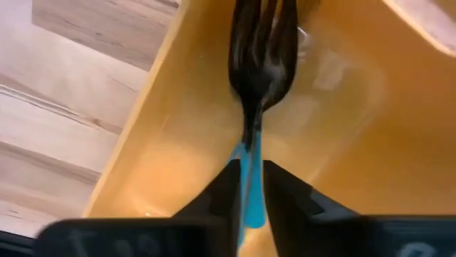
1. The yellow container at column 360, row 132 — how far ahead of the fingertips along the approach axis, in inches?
Roughly 2.0 in.
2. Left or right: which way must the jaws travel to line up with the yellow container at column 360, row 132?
Right.
